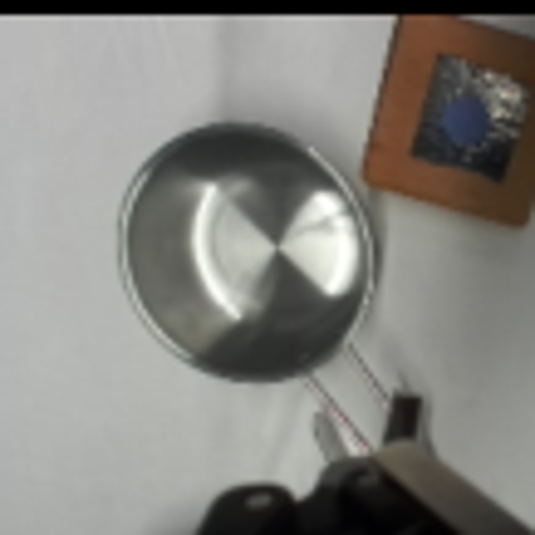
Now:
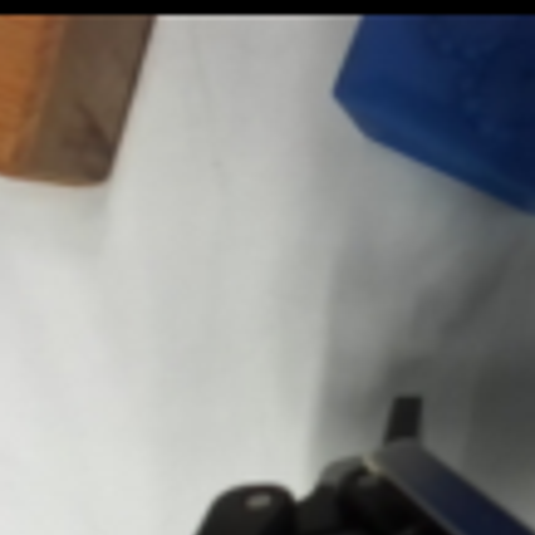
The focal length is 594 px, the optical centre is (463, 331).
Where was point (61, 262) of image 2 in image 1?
[493, 257]
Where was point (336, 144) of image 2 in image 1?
out of view
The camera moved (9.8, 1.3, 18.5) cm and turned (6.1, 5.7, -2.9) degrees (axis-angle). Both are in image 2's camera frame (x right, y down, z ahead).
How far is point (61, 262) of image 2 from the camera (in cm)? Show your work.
Same point in image 1: (493, 257)
Lens distortion: small
Corrected for the turn = (493, 257) rotated by (-6.1, -5.7, 2.9) degrees = (436, 321)
Disparity in x = 436 - 61 = 375 px
Pixels from centre = 436 - 463 = -27 px
Depth = (focal length * move right - pixels from centre * move ahead) / disparity = (594 * 9.8 - (-27) * 18.5) / 375 = (5821.2 - (-499.5)) / 375 = 6320.7 / 375 = 16.9 cm
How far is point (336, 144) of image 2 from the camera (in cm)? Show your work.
Same point in image 1: out of view, so can't triangulate
Depth: about 16.7 cm
